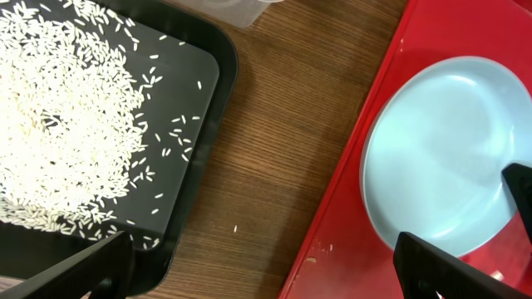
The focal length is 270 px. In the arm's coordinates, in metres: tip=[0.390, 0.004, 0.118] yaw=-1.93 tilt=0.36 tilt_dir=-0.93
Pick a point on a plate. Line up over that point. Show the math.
Plate: at (450, 134)
Spot straight below the gripper: (234, 168)
Gap right in the picture ≈ 0.199 m
Gap up in the picture ≈ 0.025 m
Picture right, in the arm's axes = (cos(yaw), sin(yaw)) = (cos(-1.93), sin(-1.93)) = (-0.352, -0.936)
Picture up, in the arm's axes = (-sin(yaw), cos(yaw)) = (0.936, -0.352)
Move = gap right · picture right + gap up · picture up = 0.199 · (-0.352, -0.936) + 0.025 · (0.936, -0.352) = (-0.047, -0.195) m
New position = tip + move = (0.390, 0.004) + (-0.047, -0.195) = (0.343, -0.191) m
Distance to move = √((-0.047)² + (-0.195)²) = 0.201 m
Already lined up (within 0.02 m)? 0.201 ≥ 0.02, so no
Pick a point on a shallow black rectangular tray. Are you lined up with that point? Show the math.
Shallow black rectangular tray: at (34, 249)
Spot straight below the gripper: (234, 168)
Gap right in the picture ≈ -0.141 m
Gap up in the picture ≈ -0.051 m
Picture right, in the arm's axes = (cos(yaw), sin(yaw)) = (cos(-1.93), sin(-1.93)) = (-0.352, -0.936)
Picture up, in the arm's axes = (-sin(yaw), cos(yaw)) = (0.936, -0.352)
Move = gap right · picture right + gap up · picture up = -0.141 · (-0.352, -0.936) + (-0.051) · (0.936, -0.352) = (0.002, 0.150) m
New position = tip + move = (0.390, 0.004) + (0.002, 0.150) = (0.392, 0.154) m
Distance to move = √(0.002² + 0.150²) = 0.150 m
Lined up (within 0.02 m)? 0.150 ≥ 0.02, so no
